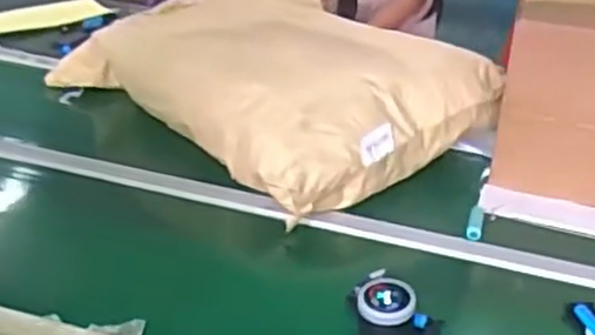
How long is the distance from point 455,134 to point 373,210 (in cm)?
18.1

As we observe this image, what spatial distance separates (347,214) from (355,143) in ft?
0.305

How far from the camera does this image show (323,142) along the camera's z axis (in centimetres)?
102.5

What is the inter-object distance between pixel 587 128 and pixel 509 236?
18.6 centimetres

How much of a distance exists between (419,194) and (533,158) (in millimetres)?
171

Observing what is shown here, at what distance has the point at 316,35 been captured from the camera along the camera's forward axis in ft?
3.612

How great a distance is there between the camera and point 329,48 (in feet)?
3.537

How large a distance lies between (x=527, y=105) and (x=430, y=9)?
0.697 metres

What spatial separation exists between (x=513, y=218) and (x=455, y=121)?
0.160 m

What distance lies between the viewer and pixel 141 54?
50.35 inches

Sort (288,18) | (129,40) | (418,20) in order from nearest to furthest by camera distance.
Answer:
1. (288,18)
2. (129,40)
3. (418,20)

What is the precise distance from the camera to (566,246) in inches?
43.33

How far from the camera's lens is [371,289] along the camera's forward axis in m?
0.820

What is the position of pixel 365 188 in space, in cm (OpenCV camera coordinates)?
(9.1, 2.8, 106.7)

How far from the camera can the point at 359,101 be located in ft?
3.503

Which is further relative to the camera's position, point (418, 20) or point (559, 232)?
point (418, 20)

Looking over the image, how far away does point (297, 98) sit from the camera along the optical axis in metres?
1.042

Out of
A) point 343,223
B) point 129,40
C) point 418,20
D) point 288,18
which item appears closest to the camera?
point 343,223

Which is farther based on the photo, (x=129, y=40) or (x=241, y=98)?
(x=129, y=40)

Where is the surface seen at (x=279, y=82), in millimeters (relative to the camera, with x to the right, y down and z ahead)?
(-22, -109, 1036)

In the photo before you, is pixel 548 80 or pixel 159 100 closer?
pixel 548 80

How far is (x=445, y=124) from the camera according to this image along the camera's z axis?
1145 millimetres

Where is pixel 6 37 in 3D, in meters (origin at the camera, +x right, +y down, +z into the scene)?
(-0.551, -0.247, 1.548)
